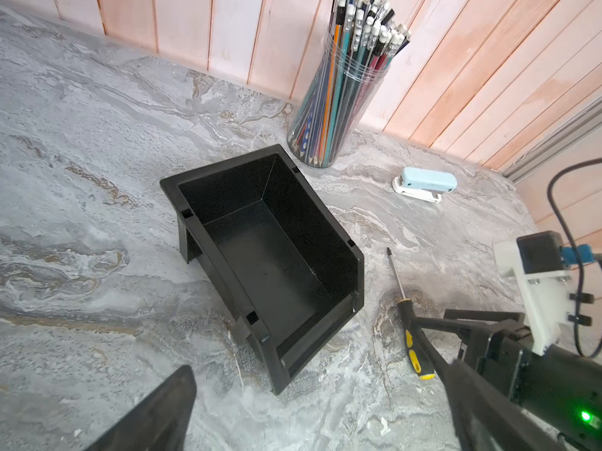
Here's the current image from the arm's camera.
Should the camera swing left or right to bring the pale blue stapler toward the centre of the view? right
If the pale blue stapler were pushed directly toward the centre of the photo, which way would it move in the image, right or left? left
